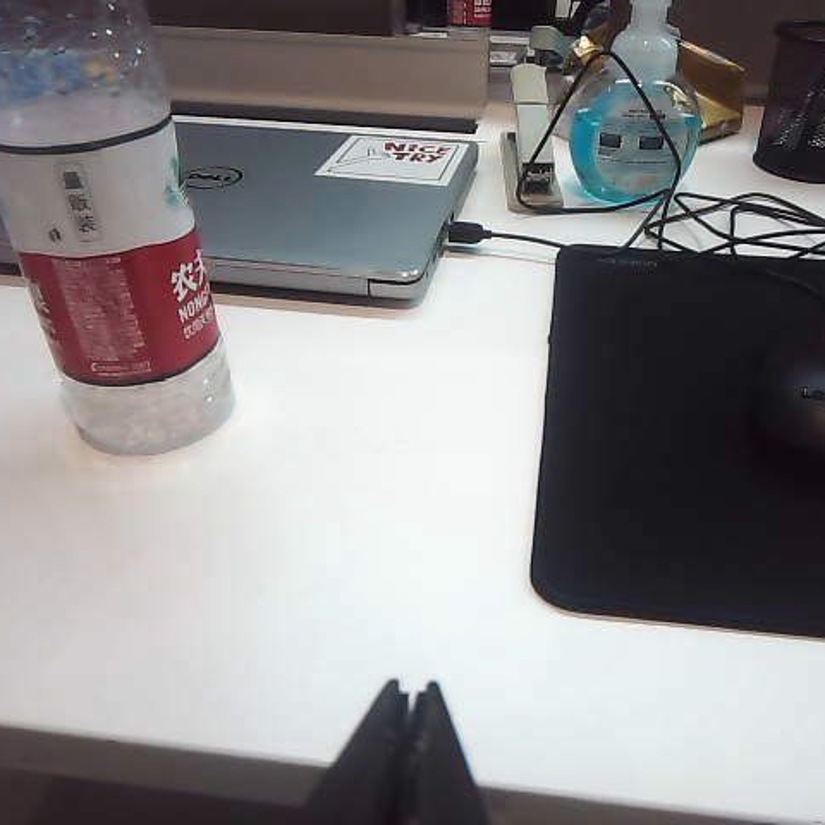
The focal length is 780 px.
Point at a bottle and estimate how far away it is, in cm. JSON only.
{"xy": [59, 85], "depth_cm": 22.5}
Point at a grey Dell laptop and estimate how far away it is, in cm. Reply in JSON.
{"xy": [337, 213], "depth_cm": 46.7}
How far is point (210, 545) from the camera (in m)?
0.28
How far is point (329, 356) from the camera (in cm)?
38.0
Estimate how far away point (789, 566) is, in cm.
27.1
